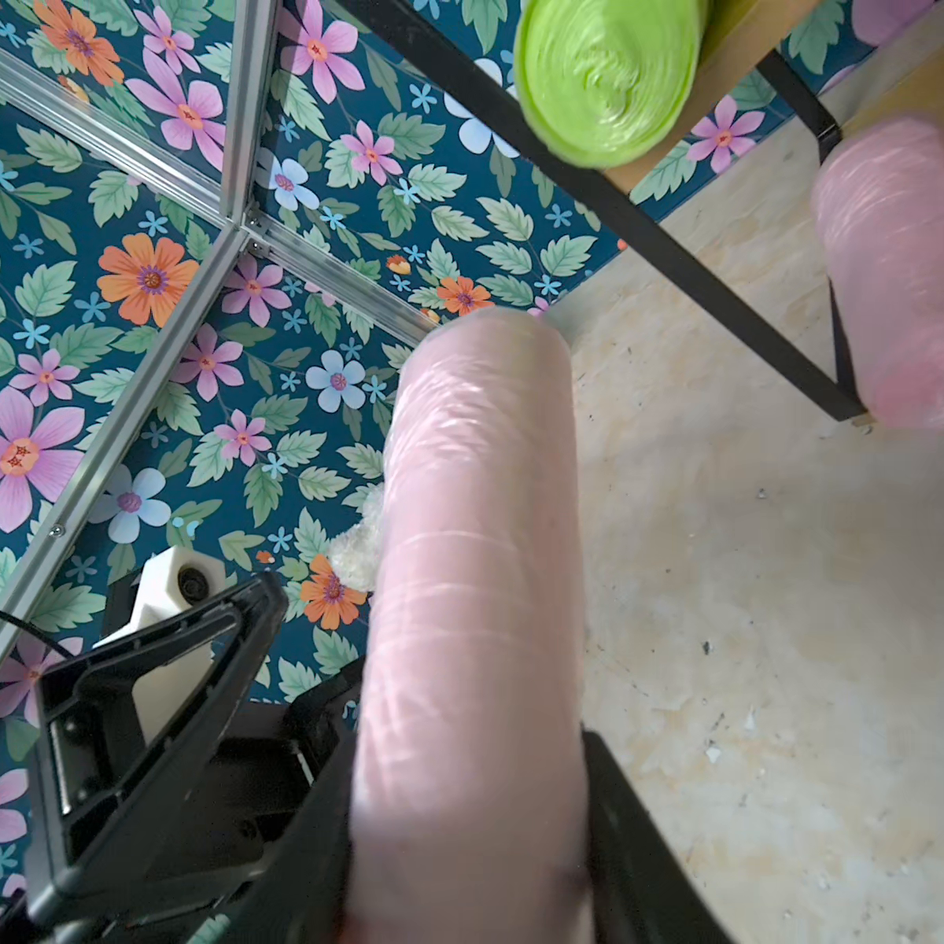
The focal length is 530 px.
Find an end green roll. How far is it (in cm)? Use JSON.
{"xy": [608, 57], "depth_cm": 13.2}
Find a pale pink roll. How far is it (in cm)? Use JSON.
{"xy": [938, 322], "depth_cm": 17.9}
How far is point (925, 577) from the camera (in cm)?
20.2
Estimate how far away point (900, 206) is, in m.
0.213
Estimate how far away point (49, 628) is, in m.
0.580
